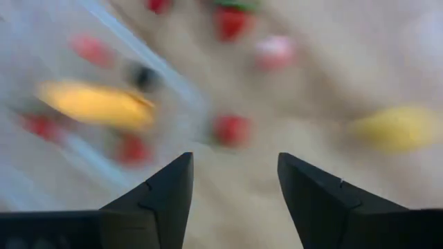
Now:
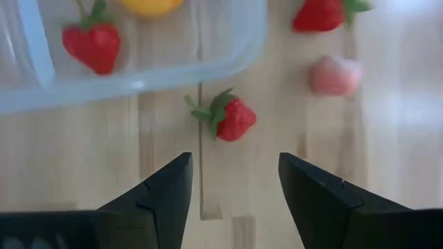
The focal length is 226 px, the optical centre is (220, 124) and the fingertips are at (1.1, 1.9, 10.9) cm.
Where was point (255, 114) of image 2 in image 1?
[244, 118]
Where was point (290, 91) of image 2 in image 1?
[254, 79]
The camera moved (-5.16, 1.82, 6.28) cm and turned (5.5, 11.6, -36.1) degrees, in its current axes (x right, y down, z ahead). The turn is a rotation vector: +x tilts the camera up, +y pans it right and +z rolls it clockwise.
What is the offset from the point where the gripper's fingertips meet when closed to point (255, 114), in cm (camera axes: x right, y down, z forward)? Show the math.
Same point in image 1: (244, 118)
Lens distortion: small
Without the rotation = (244, 118) rotated by (-5.5, -11.6, 36.1) degrees = (193, 140)
Disparity in x = 193 - 255 = -62 px
Pixels from centre = 193 - 220 = -27 px
Depth = (focal length · move right - pixels from centre · move ahead) / disparity = (226 · (-5.16) - (-27) · 6.28) / (-62) = (-1166.16 - (-169.56)) / (-62) = -996.6 / (-62) = 16.1 cm
Right of the camera = (x - centre x) · depth / focal length = (255 - 220) · 16.1 / 226 = 2.5 cm
Down from the camera = (y - centre y) · depth / focal length = (114 - 124) · 16.1 / 226 = -0.7 cm
From the fingertips = (right, down, depth) - fingertips = (2.5, -0.7, 16.1) - (1.1, 1.9, 10.9) = (1.4, -2.6, 5.2) cm
Between the fingers? no
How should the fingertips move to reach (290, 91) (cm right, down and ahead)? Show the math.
Same point in image 1: (254, 79)
Lens distortion: small
Without the rotation = (254, 79) rotated by (-5.5, -11.6, 36.1) degrees = (224, 114)
Disparity in x = 224 - 290 = -66 px
Pixels from centre = 224 - 220 = 4 px
Depth = (focal length · move right - pixels from centre · move ahead) / disparity = (226 · (-5.16) - 4 · 6.28) / (-66) = (-1166.16 - 25.12) / (-66) = -1191.28 / (-66) = 18.0 cm
Right of the camera = (x - centre x) · depth / focal length = (290 - 220) · 18.0 / 226 = 5.6 cm
Down from the camera = (y - centre y) · depth / focal length = (91 - 124) · 18.0 / 226 = -2.6 cm
From the fingertips = (right, down, depth) - fingertips = (5.6, -2.6, 18.0) - (1.1, 1.9, 10.9) = (4.5, -4.5, 7.1) cm
Between the fingers? no
